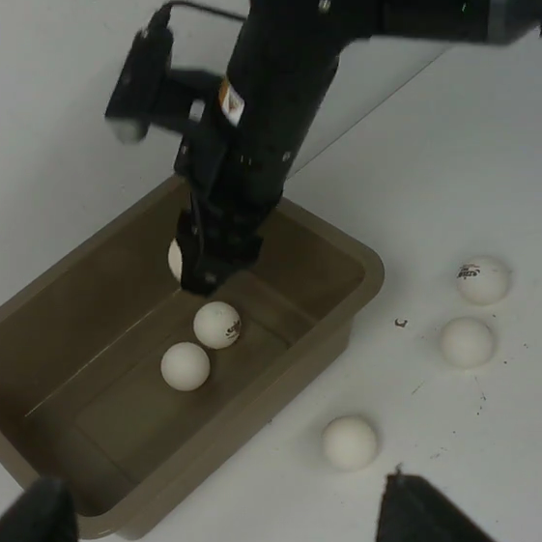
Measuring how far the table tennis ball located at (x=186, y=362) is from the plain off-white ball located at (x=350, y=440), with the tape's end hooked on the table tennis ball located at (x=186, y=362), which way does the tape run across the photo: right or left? right
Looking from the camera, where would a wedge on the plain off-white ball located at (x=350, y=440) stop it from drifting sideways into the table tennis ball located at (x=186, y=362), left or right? left
